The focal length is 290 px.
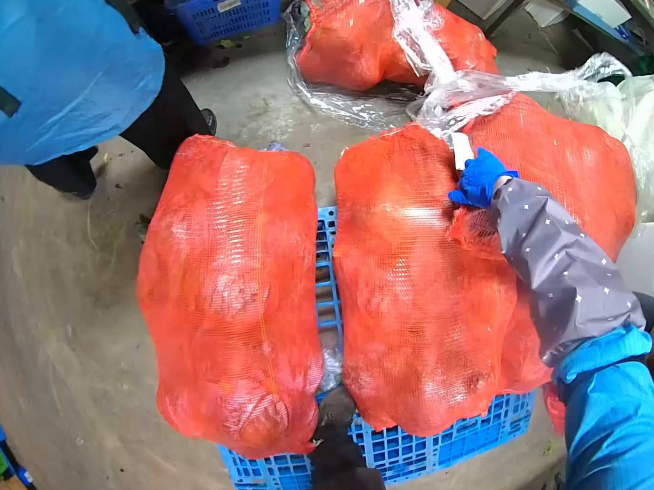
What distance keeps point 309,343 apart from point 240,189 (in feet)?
1.153

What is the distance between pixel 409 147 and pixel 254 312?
0.462m

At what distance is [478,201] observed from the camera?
0.396m

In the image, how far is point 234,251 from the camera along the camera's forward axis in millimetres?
496

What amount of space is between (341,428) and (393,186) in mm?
630

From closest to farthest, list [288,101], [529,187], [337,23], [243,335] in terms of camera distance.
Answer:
[529,187], [243,335], [337,23], [288,101]

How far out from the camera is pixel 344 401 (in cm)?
69.3

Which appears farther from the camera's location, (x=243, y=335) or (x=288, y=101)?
(x=288, y=101)

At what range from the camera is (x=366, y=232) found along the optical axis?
575mm

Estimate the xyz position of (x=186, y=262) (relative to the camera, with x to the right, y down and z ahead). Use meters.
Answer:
(-0.259, 0.030, 0.493)

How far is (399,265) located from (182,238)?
41.9 centimetres

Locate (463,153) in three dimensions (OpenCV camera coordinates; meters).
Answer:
(0.262, -0.178, 0.498)

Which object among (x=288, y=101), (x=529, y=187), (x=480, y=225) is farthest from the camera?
(x=288, y=101)

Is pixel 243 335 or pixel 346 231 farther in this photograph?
pixel 346 231

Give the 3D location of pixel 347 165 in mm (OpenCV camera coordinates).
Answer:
(47, -186, 665)

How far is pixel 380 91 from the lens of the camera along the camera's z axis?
0.882 meters

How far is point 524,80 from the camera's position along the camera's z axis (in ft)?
1.476

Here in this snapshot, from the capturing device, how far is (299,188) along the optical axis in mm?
646

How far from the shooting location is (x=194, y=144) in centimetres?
60.4

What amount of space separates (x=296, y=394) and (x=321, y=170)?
26.04 inches

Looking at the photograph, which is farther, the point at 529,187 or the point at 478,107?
the point at 478,107

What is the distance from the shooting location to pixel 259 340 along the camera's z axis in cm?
50.6

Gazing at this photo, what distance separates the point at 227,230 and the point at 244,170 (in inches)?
4.87
